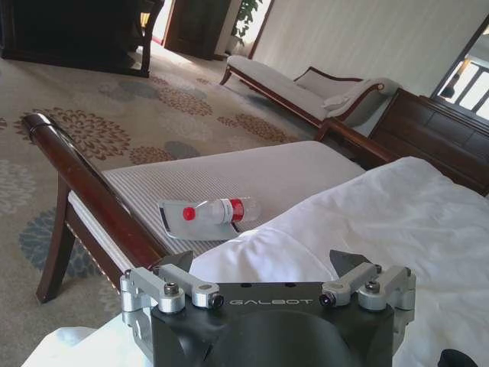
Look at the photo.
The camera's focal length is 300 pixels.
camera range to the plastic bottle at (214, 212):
74 centimetres
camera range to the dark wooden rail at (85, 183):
51 centimetres
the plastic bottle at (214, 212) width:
6 centimetres
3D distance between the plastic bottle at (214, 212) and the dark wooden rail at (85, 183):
31 centimetres
